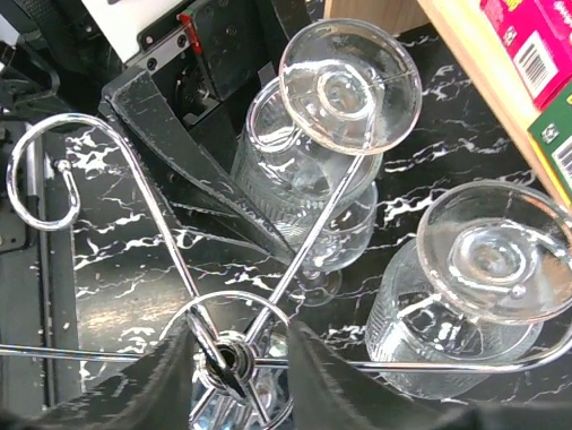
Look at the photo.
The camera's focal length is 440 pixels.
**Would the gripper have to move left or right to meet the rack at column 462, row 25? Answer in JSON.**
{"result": "right"}

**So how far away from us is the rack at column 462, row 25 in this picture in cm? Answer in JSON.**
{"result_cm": 34.0}

